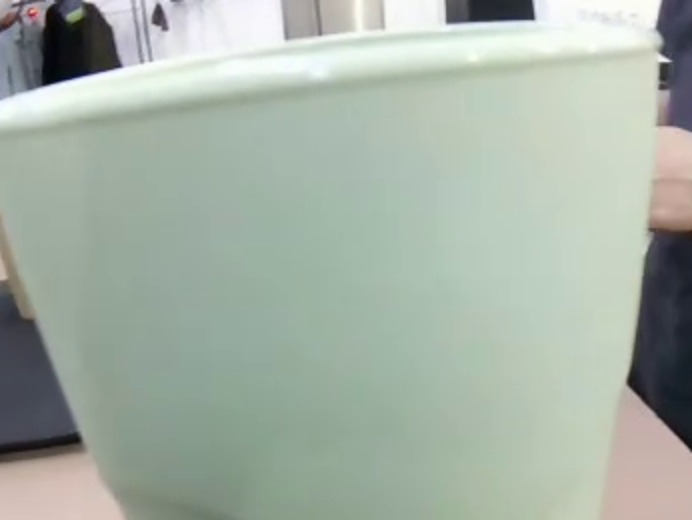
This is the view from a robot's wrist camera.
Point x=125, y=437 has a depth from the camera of 2.8in.
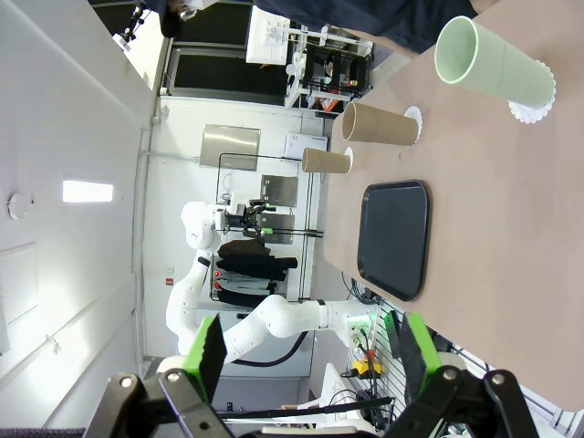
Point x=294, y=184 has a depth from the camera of 186.0in.
